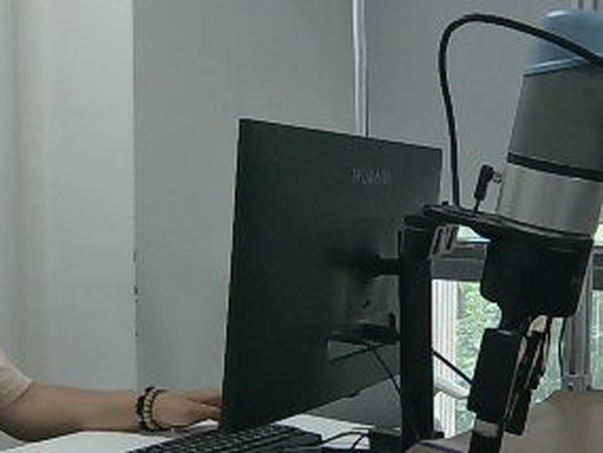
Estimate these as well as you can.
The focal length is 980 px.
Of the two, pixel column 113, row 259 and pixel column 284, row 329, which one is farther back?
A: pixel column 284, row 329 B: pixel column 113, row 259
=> B
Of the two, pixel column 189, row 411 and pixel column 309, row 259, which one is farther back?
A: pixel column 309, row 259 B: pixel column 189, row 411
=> B
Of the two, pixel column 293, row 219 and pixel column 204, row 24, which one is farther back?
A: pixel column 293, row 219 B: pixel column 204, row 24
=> B
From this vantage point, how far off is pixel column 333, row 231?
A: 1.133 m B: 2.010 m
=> A
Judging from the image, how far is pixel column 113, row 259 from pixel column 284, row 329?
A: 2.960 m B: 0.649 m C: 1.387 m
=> C
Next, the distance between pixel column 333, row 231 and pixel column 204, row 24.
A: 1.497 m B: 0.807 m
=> A
